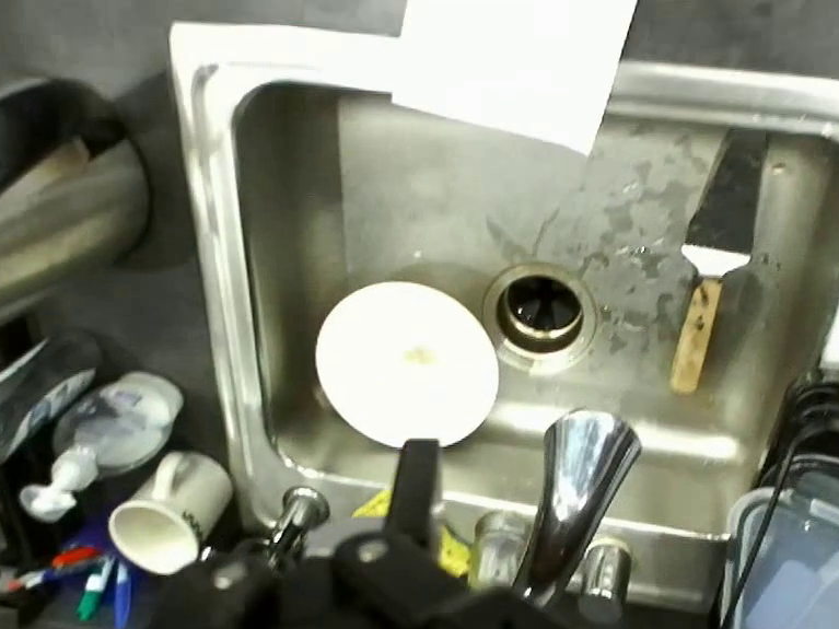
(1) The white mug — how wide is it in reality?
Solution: 7.3 cm
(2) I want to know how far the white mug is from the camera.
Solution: 71.9 cm
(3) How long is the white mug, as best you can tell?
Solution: 11.4 cm
